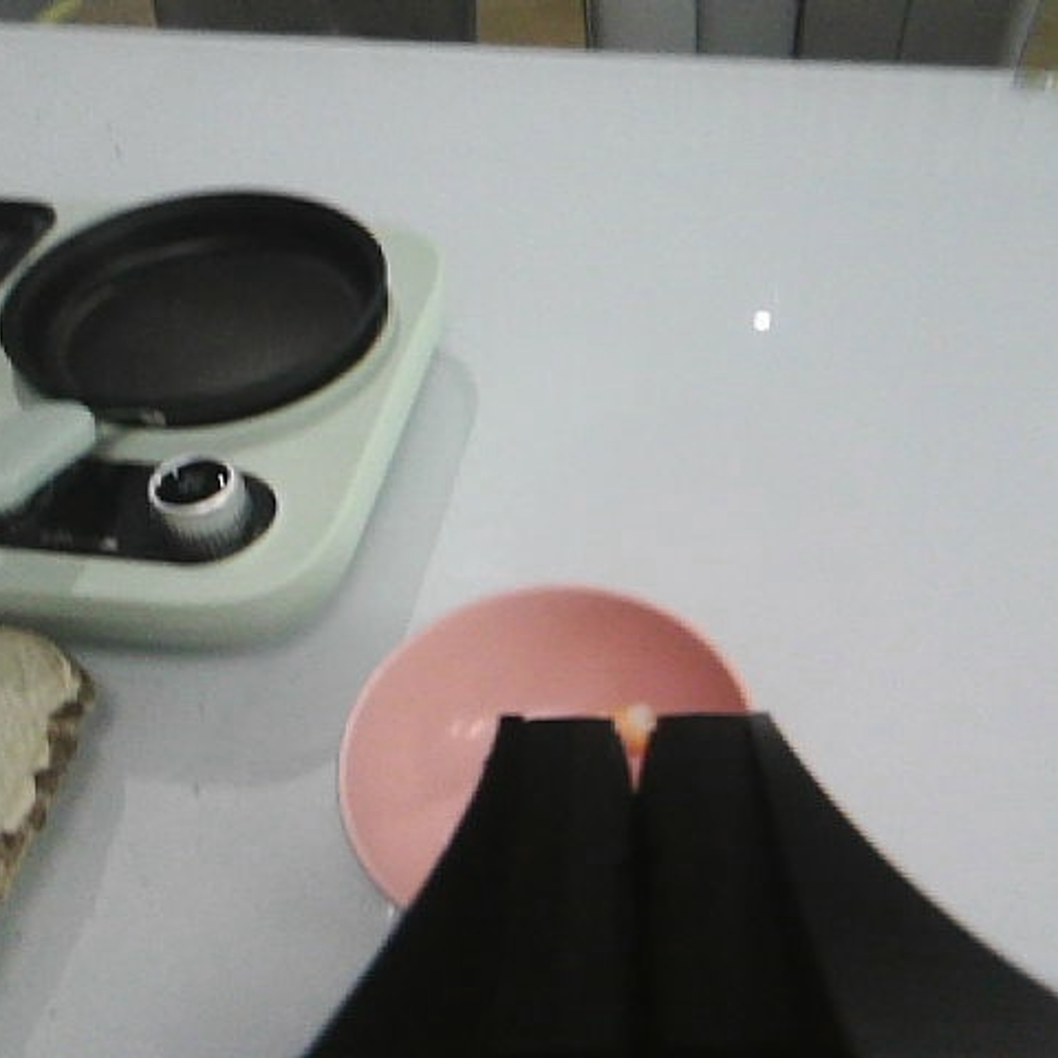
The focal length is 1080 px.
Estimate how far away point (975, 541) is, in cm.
48.9
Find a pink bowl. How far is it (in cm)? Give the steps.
Position in the image: (435, 741)
Edge pixels: (343, 806), (674, 617)
Size in the image = √((674 − 343)² + (806 − 617)²) = 381 px
Real size ≈ 12.7 cm
Depth = focal length × real size / size in the image = 1080 × 12.7 / 381 = 36.0 cm
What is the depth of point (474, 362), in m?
0.574
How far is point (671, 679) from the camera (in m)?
0.392
